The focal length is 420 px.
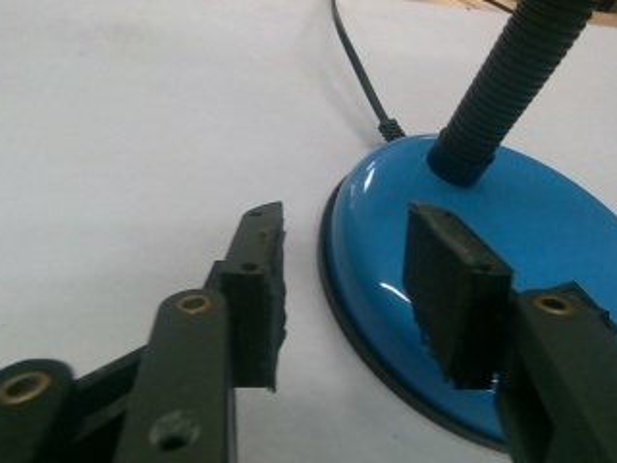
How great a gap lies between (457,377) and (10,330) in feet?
0.401

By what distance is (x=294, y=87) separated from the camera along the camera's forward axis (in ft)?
0.797

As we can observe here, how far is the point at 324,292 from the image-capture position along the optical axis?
15.2 centimetres

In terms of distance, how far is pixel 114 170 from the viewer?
17.0cm

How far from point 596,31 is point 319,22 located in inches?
12.68

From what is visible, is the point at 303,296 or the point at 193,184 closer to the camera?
the point at 303,296

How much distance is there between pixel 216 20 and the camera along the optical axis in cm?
28.2

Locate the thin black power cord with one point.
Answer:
[357, 66]

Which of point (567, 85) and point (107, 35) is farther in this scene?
point (567, 85)

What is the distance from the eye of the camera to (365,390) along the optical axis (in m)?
0.131

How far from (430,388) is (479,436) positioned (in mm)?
21

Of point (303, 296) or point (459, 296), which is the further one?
point (303, 296)

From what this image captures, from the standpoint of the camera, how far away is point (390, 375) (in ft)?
0.431

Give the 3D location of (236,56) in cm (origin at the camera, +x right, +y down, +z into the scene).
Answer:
(-4.4, -10.6, 25.3)

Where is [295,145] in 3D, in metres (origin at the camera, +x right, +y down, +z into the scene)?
(-0.006, -0.042, 0.206)

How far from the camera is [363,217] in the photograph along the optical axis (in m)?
0.150

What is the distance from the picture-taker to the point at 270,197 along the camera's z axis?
0.587ft

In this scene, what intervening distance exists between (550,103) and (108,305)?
314 mm
